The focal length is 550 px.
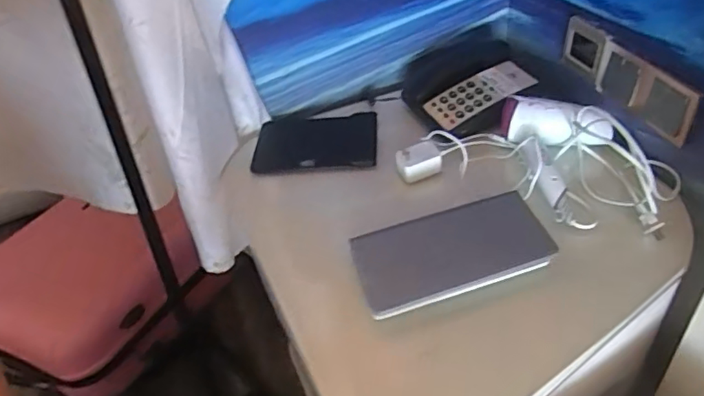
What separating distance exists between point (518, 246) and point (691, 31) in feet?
1.15

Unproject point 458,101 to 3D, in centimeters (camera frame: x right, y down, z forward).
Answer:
(17.6, -15.9, 88.3)

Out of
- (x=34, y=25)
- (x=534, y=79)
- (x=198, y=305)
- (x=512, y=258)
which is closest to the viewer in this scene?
(x=512, y=258)

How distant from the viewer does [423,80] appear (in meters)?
1.03

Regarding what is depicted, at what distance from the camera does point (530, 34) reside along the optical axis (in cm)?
97.4

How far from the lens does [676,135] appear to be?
0.71 metres

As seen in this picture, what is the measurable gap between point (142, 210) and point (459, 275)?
0.48 metres

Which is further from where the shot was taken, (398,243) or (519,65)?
(519,65)

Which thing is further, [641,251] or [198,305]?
[198,305]

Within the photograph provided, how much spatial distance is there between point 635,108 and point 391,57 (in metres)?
0.43

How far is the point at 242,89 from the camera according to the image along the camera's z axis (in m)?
0.89

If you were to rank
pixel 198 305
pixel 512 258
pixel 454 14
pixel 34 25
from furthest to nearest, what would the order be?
1. pixel 198 305
2. pixel 454 14
3. pixel 34 25
4. pixel 512 258

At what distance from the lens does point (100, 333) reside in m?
1.12

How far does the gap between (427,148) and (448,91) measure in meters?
0.14

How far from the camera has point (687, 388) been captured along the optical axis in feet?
2.34

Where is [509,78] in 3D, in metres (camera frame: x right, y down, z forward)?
(0.267, -0.202, 0.898)

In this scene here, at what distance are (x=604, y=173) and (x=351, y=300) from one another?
48.3 centimetres

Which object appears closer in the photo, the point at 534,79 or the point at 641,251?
the point at 641,251

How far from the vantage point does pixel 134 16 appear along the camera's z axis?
0.65 m

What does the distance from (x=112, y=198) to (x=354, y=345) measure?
47.1cm

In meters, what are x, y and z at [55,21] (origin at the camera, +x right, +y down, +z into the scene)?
(-0.347, -0.210, 0.685)

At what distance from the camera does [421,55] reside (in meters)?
1.01

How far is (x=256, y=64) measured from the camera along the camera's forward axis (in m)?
0.89
